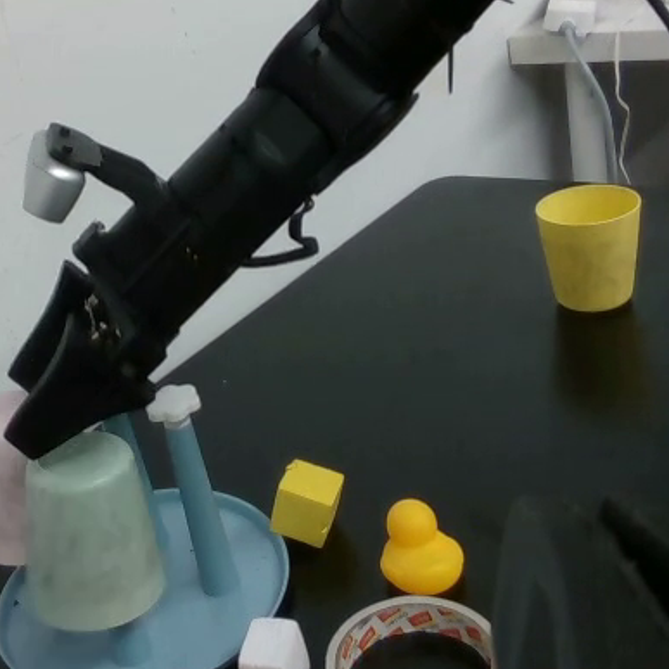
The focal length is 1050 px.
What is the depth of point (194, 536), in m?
0.635
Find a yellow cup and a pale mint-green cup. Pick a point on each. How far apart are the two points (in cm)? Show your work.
Yellow cup: pixel (588, 223), depth ≈ 82.3 cm
Pale mint-green cup: pixel (94, 557), depth ≈ 53.5 cm
Difference in the image plane ≈ 40.8 cm
Depth difference = 82.3 - 53.5 = 28.8 cm
Distance = √(difference in the image plane² + depth difference²) = √(40.8² + 28.8²) = 49.9 cm
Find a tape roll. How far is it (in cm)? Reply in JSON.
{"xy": [408, 614], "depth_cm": 56.5}
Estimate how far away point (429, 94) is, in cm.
121.5
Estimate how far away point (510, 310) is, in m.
0.906
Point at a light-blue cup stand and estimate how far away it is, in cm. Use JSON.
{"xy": [223, 560], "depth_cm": 63.6}
